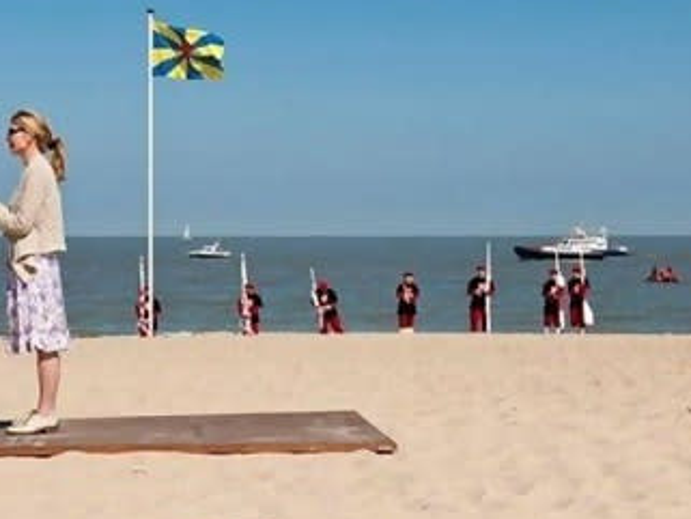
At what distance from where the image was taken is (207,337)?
2102 cm

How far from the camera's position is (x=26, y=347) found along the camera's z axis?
7.52 meters

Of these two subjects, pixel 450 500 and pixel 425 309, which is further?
pixel 425 309

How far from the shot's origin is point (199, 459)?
298 inches

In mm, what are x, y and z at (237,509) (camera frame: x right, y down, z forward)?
(-497, 1153, 6206)

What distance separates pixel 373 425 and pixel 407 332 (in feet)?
44.6

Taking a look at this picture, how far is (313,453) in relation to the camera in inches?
304

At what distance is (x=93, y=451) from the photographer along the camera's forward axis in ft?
25.3

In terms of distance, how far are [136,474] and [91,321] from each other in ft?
154

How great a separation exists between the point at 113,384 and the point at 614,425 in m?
5.39

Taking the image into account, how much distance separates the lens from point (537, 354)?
17.2m

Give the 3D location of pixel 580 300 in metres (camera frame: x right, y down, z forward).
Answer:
(4.45, 0.78, 25.82)

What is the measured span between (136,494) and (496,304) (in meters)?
57.8

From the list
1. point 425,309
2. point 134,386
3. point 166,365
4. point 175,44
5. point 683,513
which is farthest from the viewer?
point 425,309

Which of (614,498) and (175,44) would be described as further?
(175,44)

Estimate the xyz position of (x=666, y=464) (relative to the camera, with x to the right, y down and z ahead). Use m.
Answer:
(1.75, 1.12, 7.43)

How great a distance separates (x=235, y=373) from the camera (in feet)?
45.4

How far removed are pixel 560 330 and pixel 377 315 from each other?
99.6 ft

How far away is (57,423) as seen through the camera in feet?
27.7

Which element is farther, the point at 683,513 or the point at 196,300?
the point at 196,300

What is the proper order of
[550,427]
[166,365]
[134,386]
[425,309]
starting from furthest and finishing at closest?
[425,309] > [166,365] > [134,386] > [550,427]

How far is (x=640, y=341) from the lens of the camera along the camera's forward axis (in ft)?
65.7

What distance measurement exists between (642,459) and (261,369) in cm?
745
